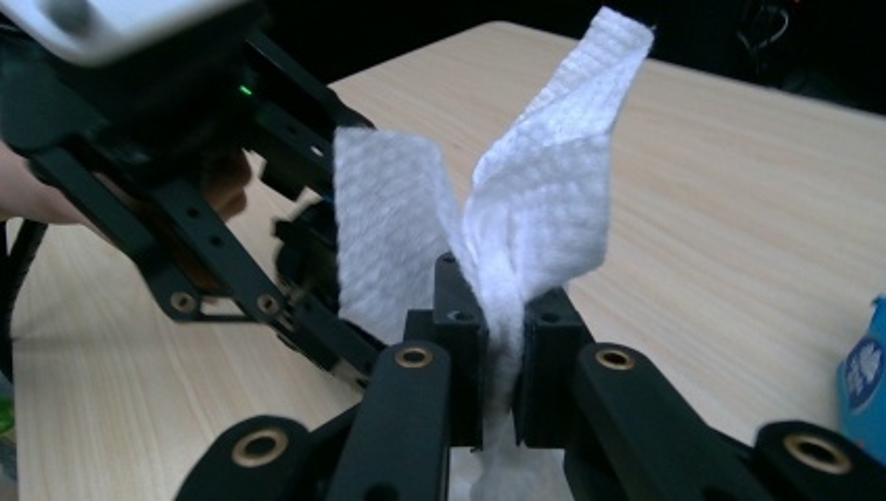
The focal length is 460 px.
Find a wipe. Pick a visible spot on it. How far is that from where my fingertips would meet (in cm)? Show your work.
Where the fingertips would meet: at (478, 276), depth ~ 11.2 cm
Wipe: at (525, 236), depth ~ 8.8 cm
Forward = object depth - fingertip depth = 8.8 - 11.2 = -2.4 cm
Right of the fingertips ~ 0.7 cm
Down from the fingertips ~ -0.9 cm
Straight-line distance = sqrt(forward**2 + right**2 + down**2) = sqrt((-2.4)**2 + 0.7**2 + (-0.9)**2) = 2.7 cm
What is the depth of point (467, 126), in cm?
43.0
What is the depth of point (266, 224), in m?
0.352
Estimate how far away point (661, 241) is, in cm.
29.1
